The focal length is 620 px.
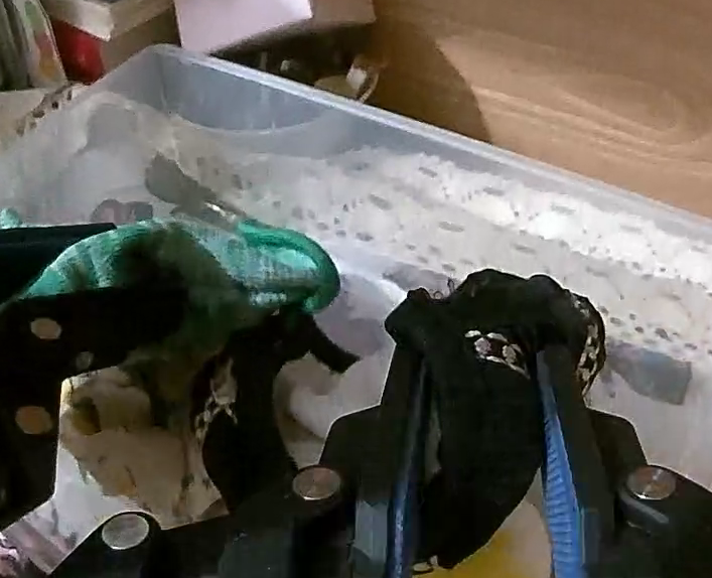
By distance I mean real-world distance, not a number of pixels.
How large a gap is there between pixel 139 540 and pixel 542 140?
0.29 m

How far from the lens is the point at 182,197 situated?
0.27 metres

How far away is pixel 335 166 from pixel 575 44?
130 mm

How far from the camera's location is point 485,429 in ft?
0.34

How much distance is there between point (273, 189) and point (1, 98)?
139 millimetres

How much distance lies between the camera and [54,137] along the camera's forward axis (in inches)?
7.65

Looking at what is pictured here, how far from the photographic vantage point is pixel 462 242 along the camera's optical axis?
0.25m

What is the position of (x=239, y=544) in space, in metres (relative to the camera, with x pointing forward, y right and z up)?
(0.071, -0.015, -0.031)

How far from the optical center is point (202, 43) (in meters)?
0.26

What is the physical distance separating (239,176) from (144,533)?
211mm

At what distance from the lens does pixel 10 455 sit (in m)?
0.09

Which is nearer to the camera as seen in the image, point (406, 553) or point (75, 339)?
point (406, 553)

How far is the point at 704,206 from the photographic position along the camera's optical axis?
286 mm

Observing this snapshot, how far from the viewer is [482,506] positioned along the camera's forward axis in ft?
0.33

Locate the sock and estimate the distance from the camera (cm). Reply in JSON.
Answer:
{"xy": [210, 264], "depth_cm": 16.4}

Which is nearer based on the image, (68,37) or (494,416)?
(494,416)

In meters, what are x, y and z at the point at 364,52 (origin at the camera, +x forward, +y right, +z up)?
(0.303, 0.002, 0.120)

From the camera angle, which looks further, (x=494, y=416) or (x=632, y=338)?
(x=632, y=338)

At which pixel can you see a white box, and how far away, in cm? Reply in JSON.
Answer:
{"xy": [281, 2], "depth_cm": 24.0}
